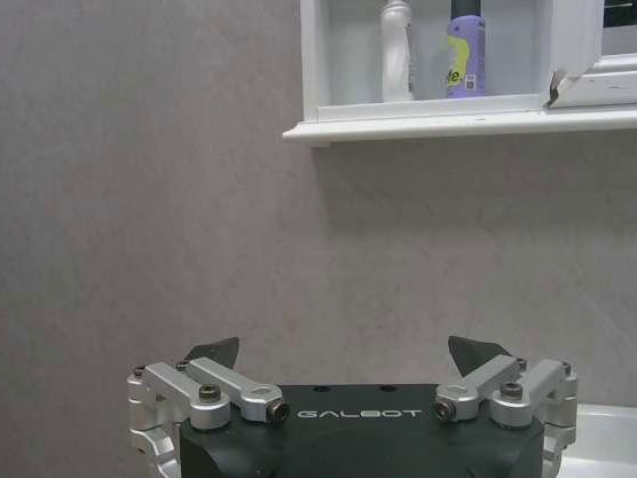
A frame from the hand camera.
**Question:** I need to know: is pixel (156, 31) over 0.9 metres from the camera? Answer yes or no.
**Answer:** No

**Question:** Check if pixel (493, 287) is closer to camera than the purple bottle at (466, 45). Answer yes or no.
**Answer:** No

**Question:** From where this photo was taken, how far away is the white bottle at (398, 45)? [m]
**Answer:** 0.544

**Question:** I need the actual distance from the purple bottle at (466, 45) to the white bottle at (398, 45), not the on-screen one. [m]
**Answer:** 0.082

